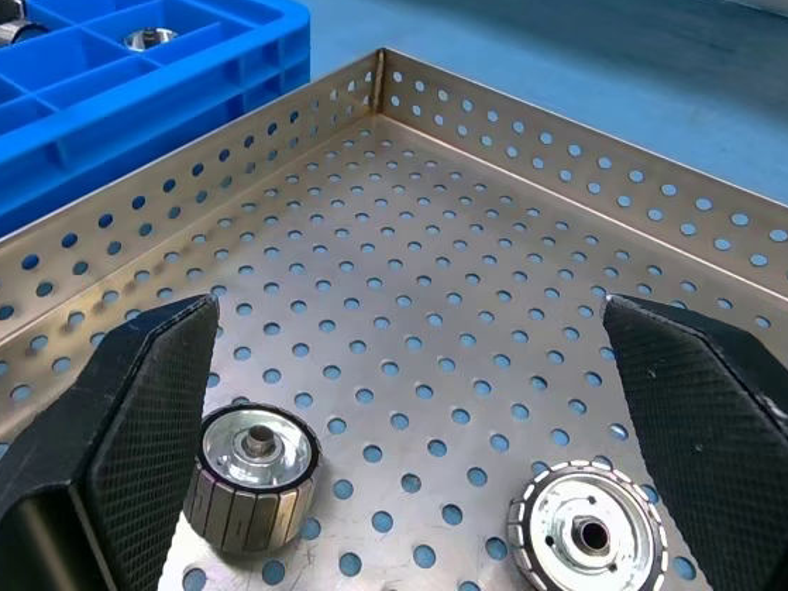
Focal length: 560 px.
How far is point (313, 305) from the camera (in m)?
0.221
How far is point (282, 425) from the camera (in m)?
0.162
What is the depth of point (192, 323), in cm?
8.8
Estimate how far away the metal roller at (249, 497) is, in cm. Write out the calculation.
Actual size: about 3.9 cm
Edges: (237, 551), (270, 407)
Size in the image = sqrt((270 - 237)^2 + (551 - 407)^2) = 148 px
Distance from the camera = focal length * actual size / size in the image = 560 * 3.9 / 148 = 14.8 cm
